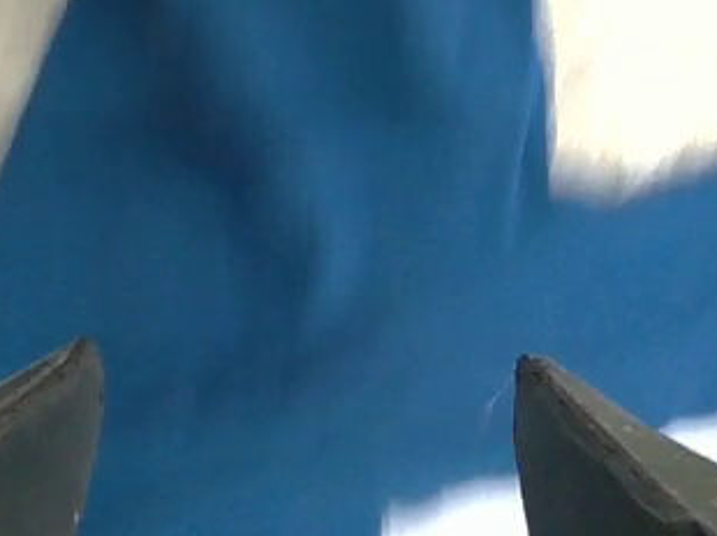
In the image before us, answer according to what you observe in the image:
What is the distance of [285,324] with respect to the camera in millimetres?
272

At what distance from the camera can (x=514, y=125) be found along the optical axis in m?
0.289

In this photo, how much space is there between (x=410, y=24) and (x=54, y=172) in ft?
0.349

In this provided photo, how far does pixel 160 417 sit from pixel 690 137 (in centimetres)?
21.4

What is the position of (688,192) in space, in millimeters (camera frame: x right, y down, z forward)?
(124, -28, 343)

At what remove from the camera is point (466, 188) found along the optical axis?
0.946 feet

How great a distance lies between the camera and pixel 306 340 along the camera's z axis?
0.910 feet

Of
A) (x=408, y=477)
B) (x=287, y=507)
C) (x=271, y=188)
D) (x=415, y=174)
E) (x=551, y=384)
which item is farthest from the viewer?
(x=408, y=477)

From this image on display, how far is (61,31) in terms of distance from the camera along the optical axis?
220 millimetres

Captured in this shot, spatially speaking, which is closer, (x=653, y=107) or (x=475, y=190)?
(x=475, y=190)

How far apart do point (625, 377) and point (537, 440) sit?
0.239 m

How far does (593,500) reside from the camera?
10.3cm

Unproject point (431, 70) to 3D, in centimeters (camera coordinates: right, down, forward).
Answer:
(2.1, -5.7, 26.3)

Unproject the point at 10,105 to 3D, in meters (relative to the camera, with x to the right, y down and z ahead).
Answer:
(-0.086, -0.040, 0.220)

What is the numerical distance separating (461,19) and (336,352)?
0.107 meters

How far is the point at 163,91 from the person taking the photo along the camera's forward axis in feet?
0.762

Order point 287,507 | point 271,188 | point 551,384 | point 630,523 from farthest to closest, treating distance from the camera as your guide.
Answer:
point 287,507 → point 271,188 → point 551,384 → point 630,523

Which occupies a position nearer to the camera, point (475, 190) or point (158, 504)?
point (158, 504)

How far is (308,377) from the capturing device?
0.925ft

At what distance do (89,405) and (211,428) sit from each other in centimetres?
13.3

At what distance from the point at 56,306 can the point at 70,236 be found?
19mm

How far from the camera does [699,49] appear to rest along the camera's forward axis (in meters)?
0.323

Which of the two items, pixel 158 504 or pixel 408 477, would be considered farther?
pixel 408 477
